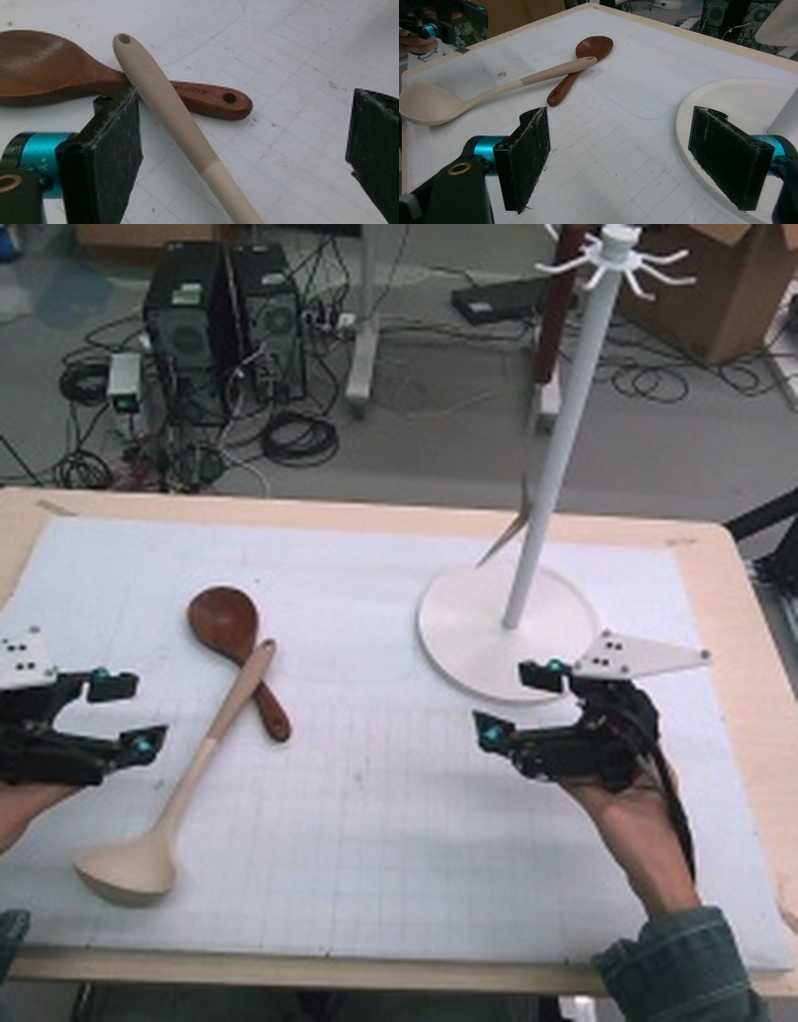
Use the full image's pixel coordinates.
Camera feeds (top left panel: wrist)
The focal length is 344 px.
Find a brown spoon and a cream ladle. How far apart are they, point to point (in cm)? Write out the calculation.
Brown spoon: at (43, 66), depth ≈ 25.0 cm
Cream ladle: at (209, 166), depth ≈ 19.1 cm
Gap in the image plane ≈ 13.6 cm
Depth gap = 25.0 - 19.1 = 5.9 cm
Straight-line distance = √(gap in the image plane² + depth gap²) = √(13.6² + 5.9²) = 14.8 cm
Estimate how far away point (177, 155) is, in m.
0.22
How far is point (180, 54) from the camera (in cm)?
29.2
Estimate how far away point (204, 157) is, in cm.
19.4
